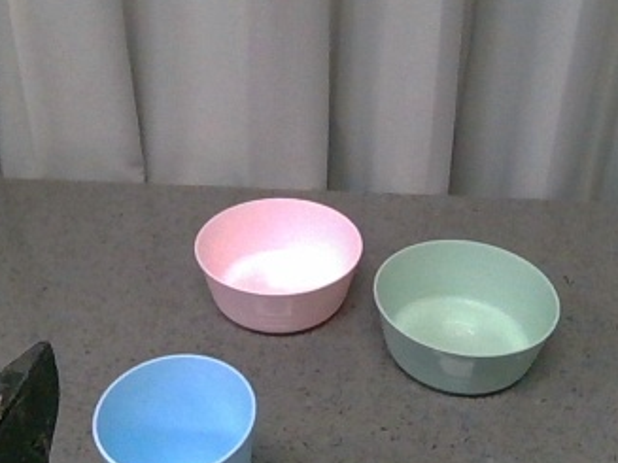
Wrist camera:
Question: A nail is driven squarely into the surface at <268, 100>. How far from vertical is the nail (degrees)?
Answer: 84 deg

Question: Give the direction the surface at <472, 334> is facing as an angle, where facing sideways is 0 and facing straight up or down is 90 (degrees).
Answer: 84 deg

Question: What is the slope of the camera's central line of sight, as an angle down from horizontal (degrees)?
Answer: 33 deg

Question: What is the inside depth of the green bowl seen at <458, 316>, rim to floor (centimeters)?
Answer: 4.3 centimetres

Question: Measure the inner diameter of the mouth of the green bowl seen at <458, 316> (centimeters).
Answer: 11.1 centimetres

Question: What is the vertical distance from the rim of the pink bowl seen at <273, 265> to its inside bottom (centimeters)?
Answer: 4.3 centimetres

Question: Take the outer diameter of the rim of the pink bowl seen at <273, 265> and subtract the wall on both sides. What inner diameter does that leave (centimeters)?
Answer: 11.4 centimetres

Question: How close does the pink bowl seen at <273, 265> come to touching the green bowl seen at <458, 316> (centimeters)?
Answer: 1.5 centimetres

